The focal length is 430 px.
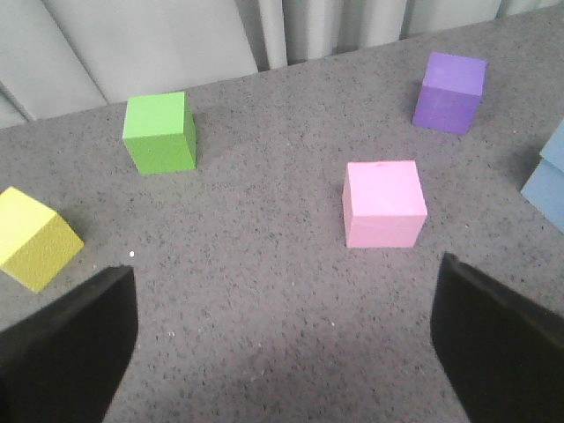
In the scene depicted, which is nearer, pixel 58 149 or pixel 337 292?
pixel 337 292

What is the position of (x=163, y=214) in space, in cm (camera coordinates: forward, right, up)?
(44.5, -12.2, -2.3)

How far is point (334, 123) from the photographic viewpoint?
20.05 inches

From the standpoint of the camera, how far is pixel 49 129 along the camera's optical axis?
0.524 metres

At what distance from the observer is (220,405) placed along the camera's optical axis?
33.7 centimetres

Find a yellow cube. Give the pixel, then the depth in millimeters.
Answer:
[34,239], 367 millimeters

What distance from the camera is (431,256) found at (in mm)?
404

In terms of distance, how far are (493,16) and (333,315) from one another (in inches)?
19.32

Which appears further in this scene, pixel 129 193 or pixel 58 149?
pixel 58 149

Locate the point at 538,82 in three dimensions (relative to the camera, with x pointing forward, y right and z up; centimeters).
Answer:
(53.2, 31.2, 13.4)

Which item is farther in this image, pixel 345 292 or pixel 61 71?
pixel 61 71

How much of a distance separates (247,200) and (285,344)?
0.501 feet

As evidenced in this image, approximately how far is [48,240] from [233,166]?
19.3 centimetres

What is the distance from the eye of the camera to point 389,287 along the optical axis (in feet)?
1.273

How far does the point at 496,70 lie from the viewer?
1.796 feet

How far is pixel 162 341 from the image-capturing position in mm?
368

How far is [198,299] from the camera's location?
38.9cm

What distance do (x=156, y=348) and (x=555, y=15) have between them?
663 mm
